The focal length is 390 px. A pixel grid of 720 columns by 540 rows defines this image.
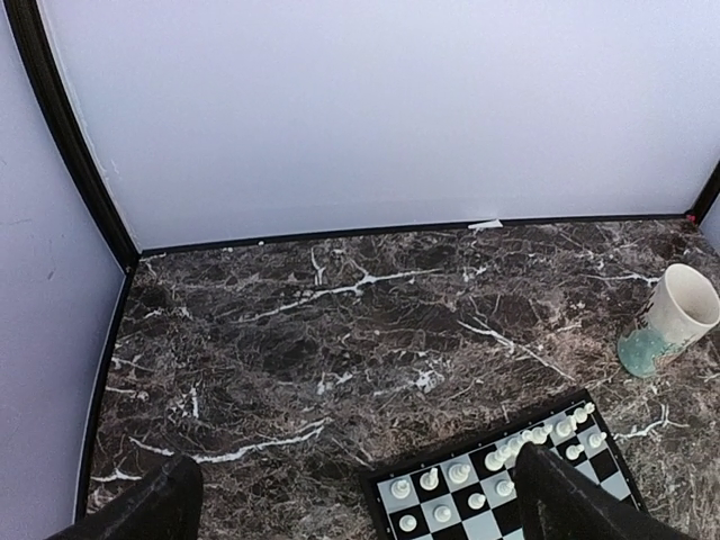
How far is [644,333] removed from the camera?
0.370 m

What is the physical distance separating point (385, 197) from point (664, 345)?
0.438 meters

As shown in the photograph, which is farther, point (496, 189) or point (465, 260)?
point (496, 189)

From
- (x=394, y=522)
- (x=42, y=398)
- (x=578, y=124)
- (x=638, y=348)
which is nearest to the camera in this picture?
(x=394, y=522)

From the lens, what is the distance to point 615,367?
0.416m

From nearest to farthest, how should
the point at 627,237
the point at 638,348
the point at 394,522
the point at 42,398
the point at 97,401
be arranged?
the point at 394,522, the point at 42,398, the point at 638,348, the point at 97,401, the point at 627,237

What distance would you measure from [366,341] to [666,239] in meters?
0.631

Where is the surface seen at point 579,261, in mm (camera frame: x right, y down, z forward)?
(365, -16, 541)

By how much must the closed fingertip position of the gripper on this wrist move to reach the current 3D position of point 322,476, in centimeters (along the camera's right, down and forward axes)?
(-3.1, 15.3, 26.0)

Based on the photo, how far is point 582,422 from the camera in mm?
357

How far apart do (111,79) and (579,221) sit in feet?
2.546

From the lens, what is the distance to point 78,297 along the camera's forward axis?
0.450 m

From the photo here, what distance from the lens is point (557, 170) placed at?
560 millimetres

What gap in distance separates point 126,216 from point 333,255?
1.110ft

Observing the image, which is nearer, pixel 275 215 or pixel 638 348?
pixel 638 348

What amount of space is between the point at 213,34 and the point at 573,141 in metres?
0.536

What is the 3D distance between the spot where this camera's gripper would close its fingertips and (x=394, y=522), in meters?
0.281

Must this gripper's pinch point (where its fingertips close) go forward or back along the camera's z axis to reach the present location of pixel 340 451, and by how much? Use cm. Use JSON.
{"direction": "forward", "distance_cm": 27.8}

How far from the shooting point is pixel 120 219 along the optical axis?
1.778 feet

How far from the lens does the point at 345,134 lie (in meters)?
0.490

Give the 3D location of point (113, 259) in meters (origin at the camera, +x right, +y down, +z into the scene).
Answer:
(-0.394, -0.020, 0.559)

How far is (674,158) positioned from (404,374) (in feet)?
2.214

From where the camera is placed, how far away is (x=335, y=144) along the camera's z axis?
500 millimetres

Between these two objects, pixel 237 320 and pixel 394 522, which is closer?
pixel 394 522

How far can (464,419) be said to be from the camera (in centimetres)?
38.9

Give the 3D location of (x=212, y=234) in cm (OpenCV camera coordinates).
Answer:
(-22.0, -5.9, 58.7)

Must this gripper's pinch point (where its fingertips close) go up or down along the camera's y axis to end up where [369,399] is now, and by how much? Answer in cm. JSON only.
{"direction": "down", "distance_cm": 8.7}
